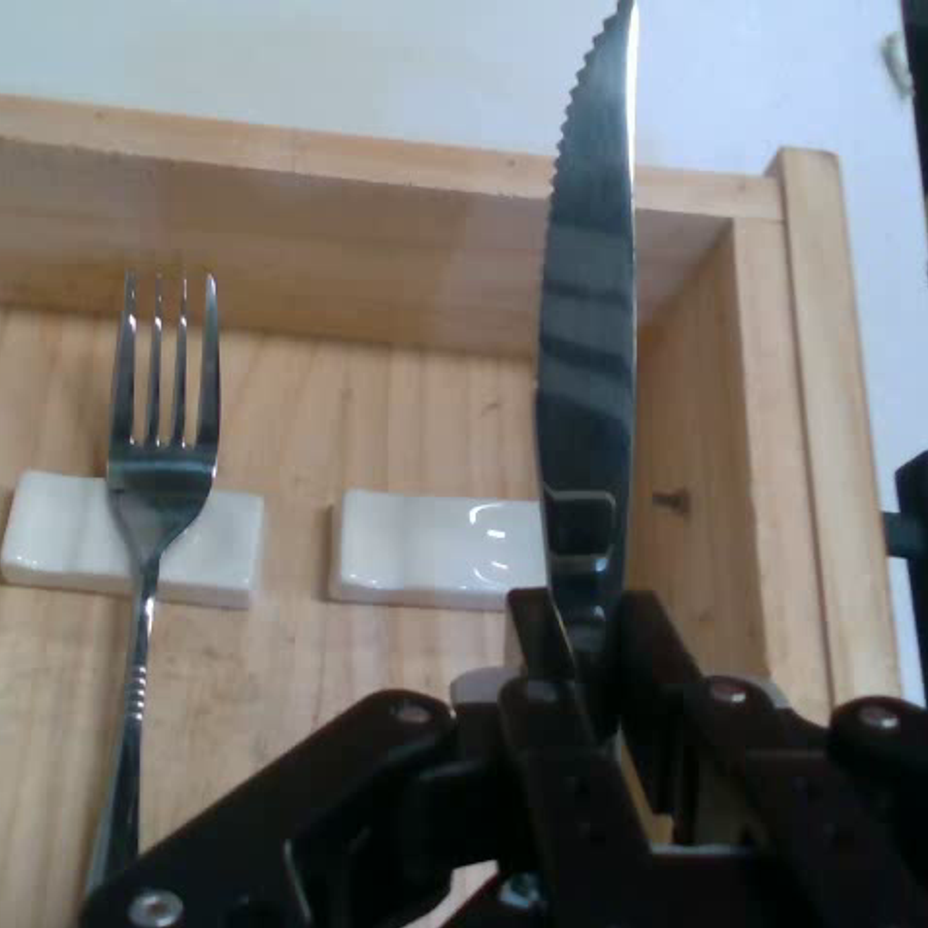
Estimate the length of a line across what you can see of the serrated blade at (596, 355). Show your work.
Actual size ≈ 1.4 cm
Opposite edges: (538, 355), (635, 355)
Apparent size = 635 - 538 = 97 px
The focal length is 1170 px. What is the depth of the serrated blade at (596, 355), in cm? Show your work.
Distance = focal length * actual size / apparent size = 1170 * 1.4 / 97 = 16.9 cm
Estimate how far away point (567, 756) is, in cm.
12.1
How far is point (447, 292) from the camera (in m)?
0.378
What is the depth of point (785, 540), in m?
0.297
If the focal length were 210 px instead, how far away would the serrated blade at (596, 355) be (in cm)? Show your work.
Distance = focal length * actual size / apparent size = 210 * 1.4 / 97 = 3.0 cm
